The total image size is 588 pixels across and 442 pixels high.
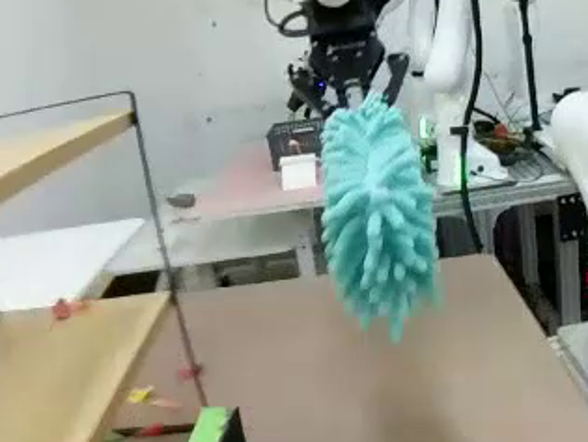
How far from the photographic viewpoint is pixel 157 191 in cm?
359.2

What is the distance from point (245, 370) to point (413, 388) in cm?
21.3

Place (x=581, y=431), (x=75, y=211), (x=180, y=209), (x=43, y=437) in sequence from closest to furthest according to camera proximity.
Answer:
(x=43, y=437) < (x=581, y=431) < (x=180, y=209) < (x=75, y=211)

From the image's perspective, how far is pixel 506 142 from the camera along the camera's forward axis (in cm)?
220.7

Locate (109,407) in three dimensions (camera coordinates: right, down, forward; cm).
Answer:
(-13.4, 13.3, 46.2)

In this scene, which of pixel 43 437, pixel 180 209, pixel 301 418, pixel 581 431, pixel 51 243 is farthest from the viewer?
pixel 180 209

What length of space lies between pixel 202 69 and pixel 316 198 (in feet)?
6.00

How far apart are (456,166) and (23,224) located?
164.5 cm

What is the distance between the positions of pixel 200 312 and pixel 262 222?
4.011 ft

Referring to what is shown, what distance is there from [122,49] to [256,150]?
3.870ft

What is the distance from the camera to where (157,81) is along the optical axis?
344.2 centimetres

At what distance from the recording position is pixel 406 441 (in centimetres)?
62.3

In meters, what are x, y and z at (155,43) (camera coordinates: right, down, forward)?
(-0.728, -0.909, 3.385)

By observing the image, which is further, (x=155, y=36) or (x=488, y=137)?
(x=155, y=36)

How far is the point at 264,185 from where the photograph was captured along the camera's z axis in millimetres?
2096

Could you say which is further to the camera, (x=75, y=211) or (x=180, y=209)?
(x=75, y=211)

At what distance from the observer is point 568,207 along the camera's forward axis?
6.272 feet

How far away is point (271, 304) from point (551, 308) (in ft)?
4.64

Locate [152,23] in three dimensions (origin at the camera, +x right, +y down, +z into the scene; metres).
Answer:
(-0.748, -1.011, 3.353)

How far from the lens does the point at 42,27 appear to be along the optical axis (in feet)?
9.40

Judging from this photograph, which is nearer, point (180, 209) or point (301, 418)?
point (301, 418)

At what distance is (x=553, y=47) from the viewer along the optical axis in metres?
3.24

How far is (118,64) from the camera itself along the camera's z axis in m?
3.40
